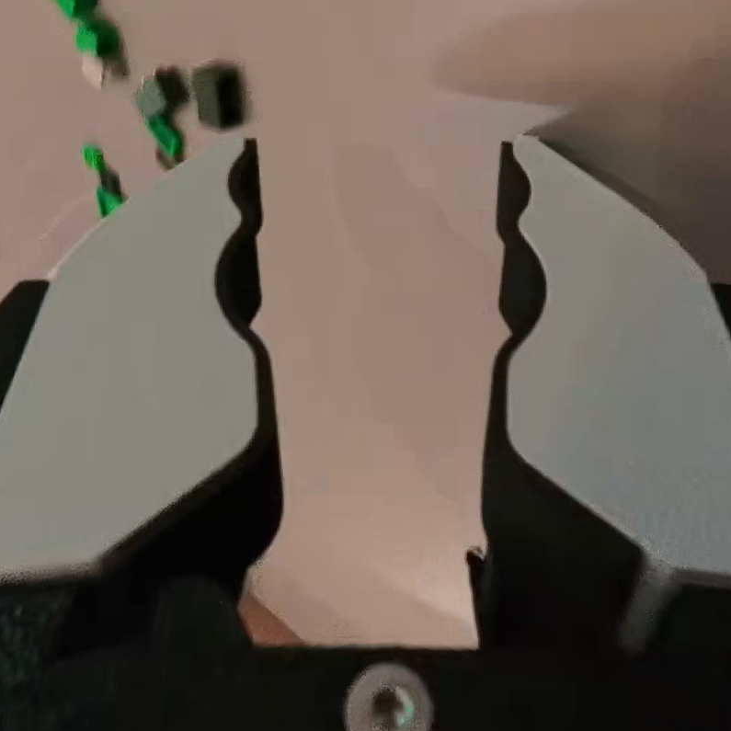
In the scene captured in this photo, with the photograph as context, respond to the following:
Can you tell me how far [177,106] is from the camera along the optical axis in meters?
0.20

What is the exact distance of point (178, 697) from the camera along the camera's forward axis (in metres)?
0.06

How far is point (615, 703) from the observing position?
0.06 metres

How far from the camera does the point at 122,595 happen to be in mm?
70

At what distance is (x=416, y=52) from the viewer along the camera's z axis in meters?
0.14
